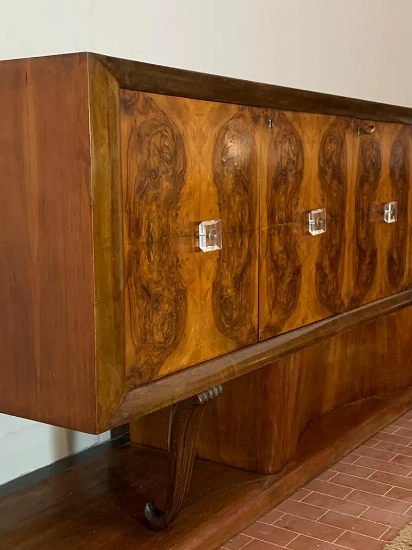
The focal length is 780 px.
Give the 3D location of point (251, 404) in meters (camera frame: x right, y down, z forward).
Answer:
(0.11, 0.32, 1.90)

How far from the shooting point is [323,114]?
1824 millimetres

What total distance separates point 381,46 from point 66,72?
2.68 metres

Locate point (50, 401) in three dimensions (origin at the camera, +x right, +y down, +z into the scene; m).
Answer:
(-0.26, 0.21, 1.29)

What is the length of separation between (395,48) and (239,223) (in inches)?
98.1

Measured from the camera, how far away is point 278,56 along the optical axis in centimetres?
278

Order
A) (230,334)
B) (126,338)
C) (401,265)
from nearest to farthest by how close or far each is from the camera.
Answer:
1. (126,338)
2. (230,334)
3. (401,265)

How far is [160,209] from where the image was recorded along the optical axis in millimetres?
1344

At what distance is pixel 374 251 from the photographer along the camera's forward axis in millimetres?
2118

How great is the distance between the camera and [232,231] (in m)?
1.53

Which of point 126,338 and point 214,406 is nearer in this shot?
point 126,338

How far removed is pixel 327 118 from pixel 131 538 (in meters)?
1.04

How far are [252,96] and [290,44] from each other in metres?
1.40

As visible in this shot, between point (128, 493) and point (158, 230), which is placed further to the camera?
point (128, 493)

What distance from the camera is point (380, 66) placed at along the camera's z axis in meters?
3.55

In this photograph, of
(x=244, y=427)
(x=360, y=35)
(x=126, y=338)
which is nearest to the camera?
(x=126, y=338)

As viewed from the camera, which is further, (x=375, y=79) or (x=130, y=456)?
(x=375, y=79)

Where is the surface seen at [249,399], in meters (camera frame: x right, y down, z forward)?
(0.11, 0.31, 1.90)

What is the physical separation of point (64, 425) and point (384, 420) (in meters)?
1.42

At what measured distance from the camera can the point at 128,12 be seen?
210 cm

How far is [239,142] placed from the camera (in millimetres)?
1540

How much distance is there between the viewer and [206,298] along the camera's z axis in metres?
1.48

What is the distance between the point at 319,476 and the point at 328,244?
2.07 ft
